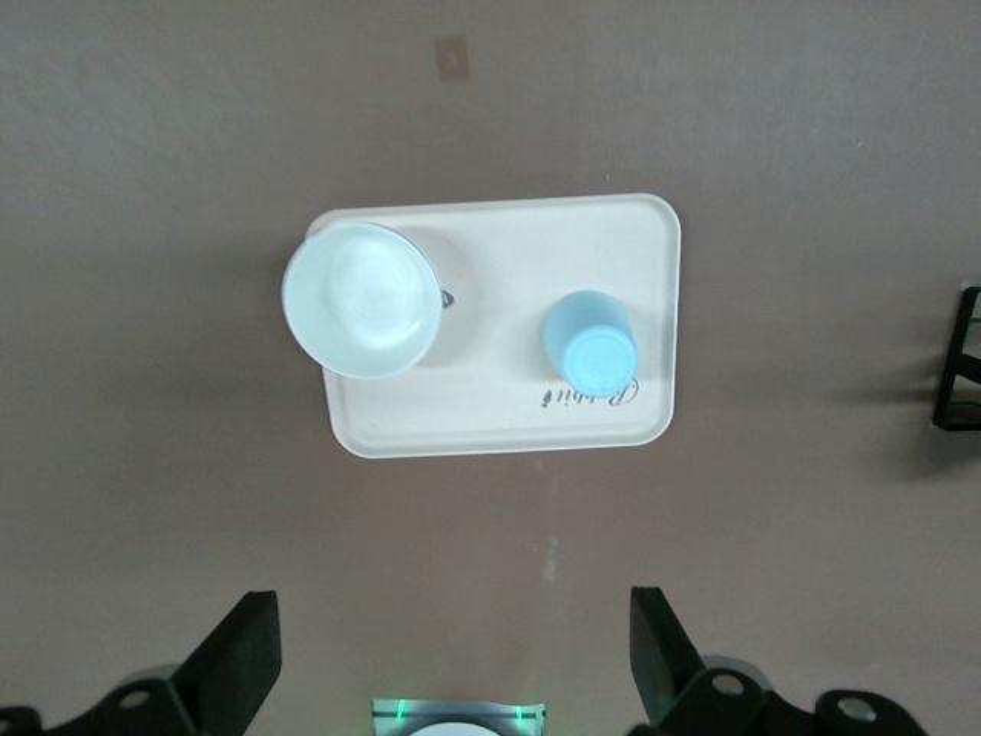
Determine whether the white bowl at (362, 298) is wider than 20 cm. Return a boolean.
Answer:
False
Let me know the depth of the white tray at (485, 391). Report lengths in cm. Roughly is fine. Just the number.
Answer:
53
